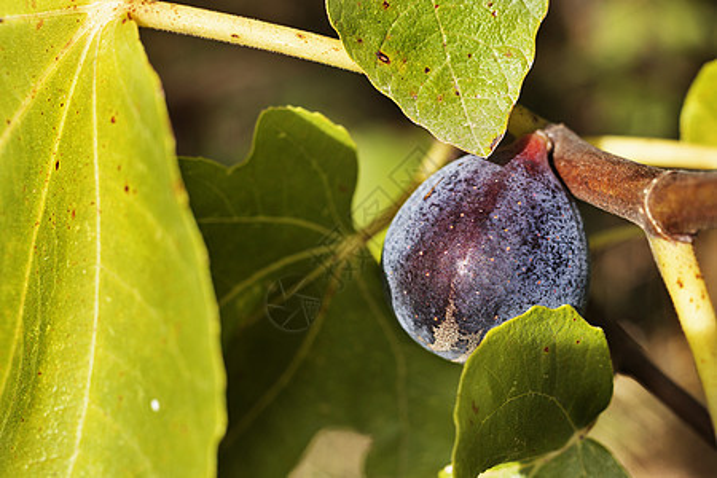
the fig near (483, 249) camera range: 24.7 centimeters
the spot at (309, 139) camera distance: 29.5 centimeters
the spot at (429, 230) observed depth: 25.5 centimeters
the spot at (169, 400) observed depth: 20.2 centimeters
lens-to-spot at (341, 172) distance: 30.1 centimeters
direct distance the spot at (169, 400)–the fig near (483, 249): 7.6 centimeters
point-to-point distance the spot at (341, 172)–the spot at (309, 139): 1.2 centimeters
